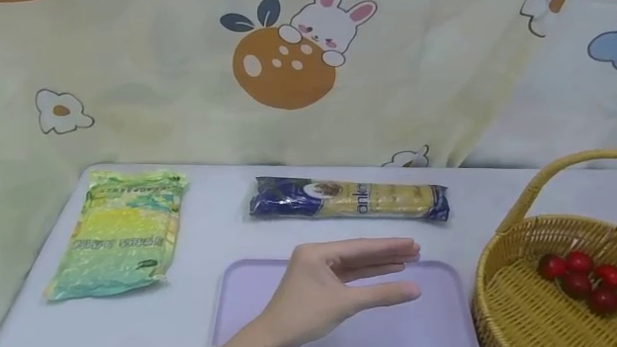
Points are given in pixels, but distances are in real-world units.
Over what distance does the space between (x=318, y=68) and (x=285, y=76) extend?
0.046 m

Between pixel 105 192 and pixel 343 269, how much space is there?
41.6 centimetres

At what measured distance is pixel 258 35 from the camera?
1.789 ft

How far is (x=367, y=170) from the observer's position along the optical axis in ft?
2.442

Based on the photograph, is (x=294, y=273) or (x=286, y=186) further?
(x=286, y=186)

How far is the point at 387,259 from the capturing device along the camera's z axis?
419mm

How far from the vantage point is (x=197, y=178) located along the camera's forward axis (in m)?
0.726

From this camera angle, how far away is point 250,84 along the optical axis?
1.973 ft

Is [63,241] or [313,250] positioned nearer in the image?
[313,250]

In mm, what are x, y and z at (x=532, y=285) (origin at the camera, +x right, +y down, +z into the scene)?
(283, 156, 584)

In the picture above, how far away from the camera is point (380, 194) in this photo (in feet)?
2.178

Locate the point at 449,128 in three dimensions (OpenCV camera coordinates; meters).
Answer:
(0.212, -0.075, 0.687)

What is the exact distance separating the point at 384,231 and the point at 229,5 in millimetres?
387

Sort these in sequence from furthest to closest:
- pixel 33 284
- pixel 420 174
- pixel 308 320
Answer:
pixel 420 174 → pixel 33 284 → pixel 308 320

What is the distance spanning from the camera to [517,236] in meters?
0.582

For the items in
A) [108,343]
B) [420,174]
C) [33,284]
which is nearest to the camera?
[108,343]

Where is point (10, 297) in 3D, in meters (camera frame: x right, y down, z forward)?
(-0.357, 0.165, 0.569)

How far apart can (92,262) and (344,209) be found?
1.095 feet

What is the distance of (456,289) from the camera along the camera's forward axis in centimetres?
58.6

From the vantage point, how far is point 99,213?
0.642 metres

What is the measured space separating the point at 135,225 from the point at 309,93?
306 mm

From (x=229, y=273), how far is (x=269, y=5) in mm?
365

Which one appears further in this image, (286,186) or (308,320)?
(286,186)
